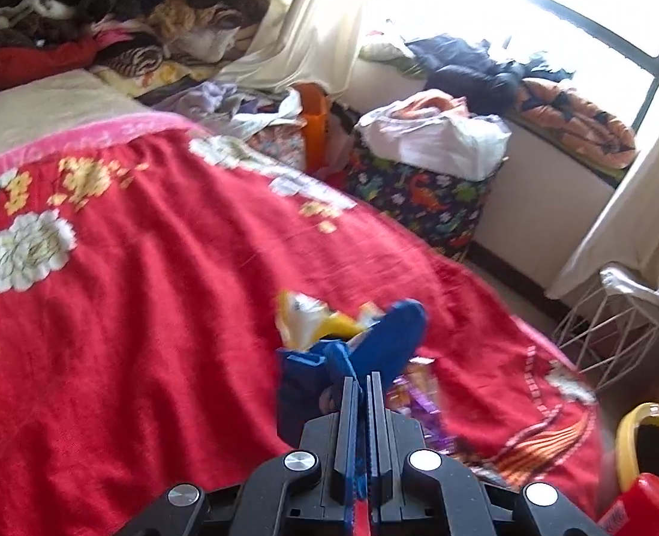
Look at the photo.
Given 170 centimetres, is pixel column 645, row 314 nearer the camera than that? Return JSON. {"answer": true}
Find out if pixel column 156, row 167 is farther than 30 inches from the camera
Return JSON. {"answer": false}
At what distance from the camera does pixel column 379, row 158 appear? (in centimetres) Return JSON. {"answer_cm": 116.2}
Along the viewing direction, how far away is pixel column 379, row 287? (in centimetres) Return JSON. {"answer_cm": 34.6}
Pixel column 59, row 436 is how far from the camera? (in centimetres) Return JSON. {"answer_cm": 14.6}
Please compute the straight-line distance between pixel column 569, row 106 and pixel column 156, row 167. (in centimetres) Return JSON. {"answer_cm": 145.2}
